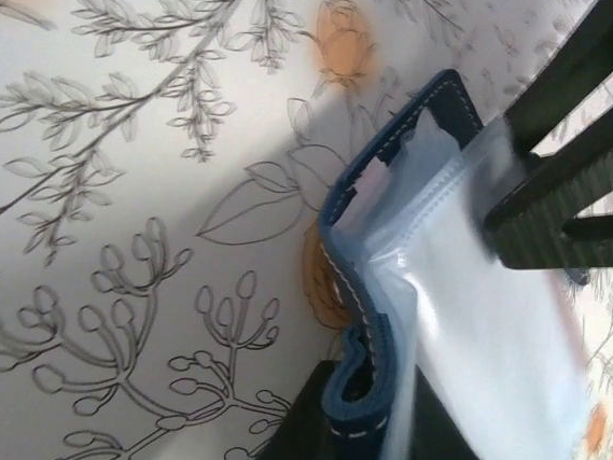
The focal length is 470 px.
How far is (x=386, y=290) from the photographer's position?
3.36 inches

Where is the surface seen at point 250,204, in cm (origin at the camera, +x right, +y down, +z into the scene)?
(-1.2, -0.6, 10.3)

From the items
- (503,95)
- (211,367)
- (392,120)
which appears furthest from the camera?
(503,95)

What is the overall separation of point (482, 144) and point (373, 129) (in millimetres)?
28

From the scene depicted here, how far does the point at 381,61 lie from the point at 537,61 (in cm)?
7.9

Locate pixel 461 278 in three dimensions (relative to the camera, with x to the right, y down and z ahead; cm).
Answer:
(3.5, 1.1, 10.3)

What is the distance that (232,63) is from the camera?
10.0 centimetres

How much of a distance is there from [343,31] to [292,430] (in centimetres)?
9.2

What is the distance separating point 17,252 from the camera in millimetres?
82

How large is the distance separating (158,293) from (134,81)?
0.040 metres

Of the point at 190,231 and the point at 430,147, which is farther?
the point at 430,147

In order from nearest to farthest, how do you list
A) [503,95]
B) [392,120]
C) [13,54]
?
1. [13,54]
2. [392,120]
3. [503,95]

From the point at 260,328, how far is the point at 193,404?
0.020 metres

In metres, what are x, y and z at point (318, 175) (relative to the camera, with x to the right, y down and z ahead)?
(0.003, -0.013, 0.112)

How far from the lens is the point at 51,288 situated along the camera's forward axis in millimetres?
84

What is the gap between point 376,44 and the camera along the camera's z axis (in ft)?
0.394

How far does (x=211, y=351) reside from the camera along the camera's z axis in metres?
0.100

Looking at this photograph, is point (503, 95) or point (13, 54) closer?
point (13, 54)

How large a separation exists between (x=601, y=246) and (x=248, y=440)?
0.292ft

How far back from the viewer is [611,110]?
83 mm

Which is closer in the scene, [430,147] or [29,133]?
[29,133]

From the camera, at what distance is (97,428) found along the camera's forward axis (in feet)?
0.293

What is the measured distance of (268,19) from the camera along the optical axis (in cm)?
10.4
